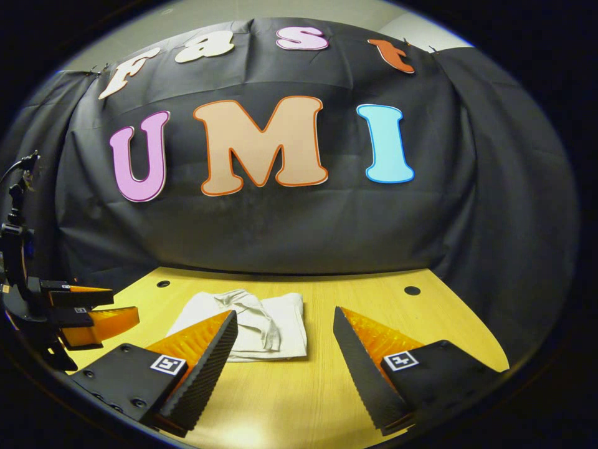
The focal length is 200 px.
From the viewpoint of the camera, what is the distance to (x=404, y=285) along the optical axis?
556 mm

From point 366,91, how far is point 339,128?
0.22 m

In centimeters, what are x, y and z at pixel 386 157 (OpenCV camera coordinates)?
(27.1, -23.3, 54.1)

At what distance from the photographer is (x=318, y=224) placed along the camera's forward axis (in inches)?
23.33

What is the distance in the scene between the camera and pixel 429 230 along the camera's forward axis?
587mm

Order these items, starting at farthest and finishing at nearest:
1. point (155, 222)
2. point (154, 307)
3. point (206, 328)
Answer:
point (155, 222) → point (154, 307) → point (206, 328)

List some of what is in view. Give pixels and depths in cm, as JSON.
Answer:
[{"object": "trousers", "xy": [258, 322], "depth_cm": 36.1}]

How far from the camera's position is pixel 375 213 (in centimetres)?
57.6

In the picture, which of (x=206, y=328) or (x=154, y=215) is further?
(x=154, y=215)

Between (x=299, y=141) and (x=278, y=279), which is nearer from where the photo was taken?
(x=299, y=141)

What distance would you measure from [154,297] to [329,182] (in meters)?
0.71

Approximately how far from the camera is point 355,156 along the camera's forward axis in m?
0.55

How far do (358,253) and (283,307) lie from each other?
31.0 centimetres

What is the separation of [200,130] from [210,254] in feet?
1.53

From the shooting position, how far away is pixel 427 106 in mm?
504

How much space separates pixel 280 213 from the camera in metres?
0.59

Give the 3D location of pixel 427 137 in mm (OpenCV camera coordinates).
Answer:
(447, -339, 521)

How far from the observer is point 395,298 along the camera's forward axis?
1.642 feet
